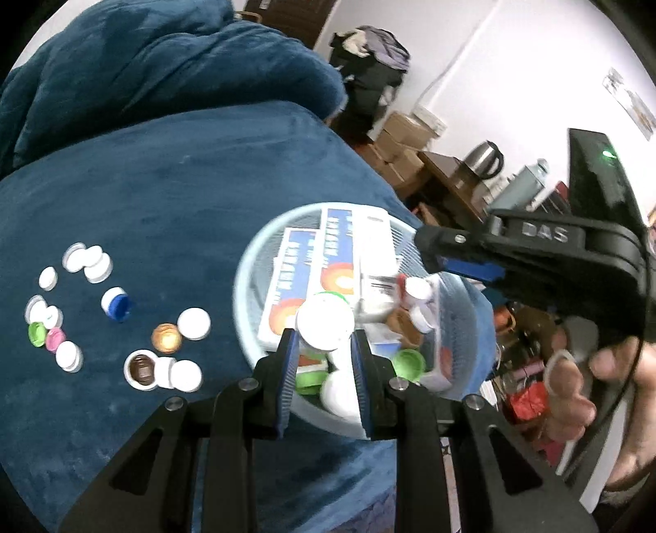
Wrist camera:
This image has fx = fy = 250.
1. Which side of the image should the blue cap seen at x=117, y=304 move toward to become horizontally centred?
[a] left
[b] right
[b]
2. When the white-capped bottle is moved to the kettle, does it go right or left in the photo?
[a] right
[b] left
[a]
3. With respect to the camera, is the kettle moved farther or closer when it's brought to the white-capped bottle?
[a] farther
[b] closer
[b]
4. Look at the blue cap seen at x=117, y=304: is the light blue basket seen at x=254, y=266 to its left or its right in the photo?
[a] right
[b] left
[a]
5. The orange cap seen at x=166, y=336 needs to end up where the blue cap seen at x=117, y=304 is; how far left/right, up/down and forward/back should it go by the camera's axes?
[a] left 5.3 cm, up 3.1 cm and back 1.8 cm
[b] right 5.3 cm, down 3.1 cm and back 1.8 cm
[c] left 5.3 cm, down 3.1 cm and back 1.8 cm
[d] right 5.3 cm, up 3.1 cm and back 1.8 cm
[a]
6. If the brown-lined cap seen at x=142, y=369 were picked up and set down at the light blue basket seen at x=254, y=266, which way would it have moved across the image: left or right?
[a] right
[b] left
[a]
7. As seen in the frame, should the kettle be carried up or down to reach the blue cap seen at x=117, y=304?
[a] down
[b] up
[a]
8. Would you say the kettle is farther from the viewer than the brown-lined cap seen at x=142, y=369, or closer to the viewer?
[a] closer
[b] farther
[b]
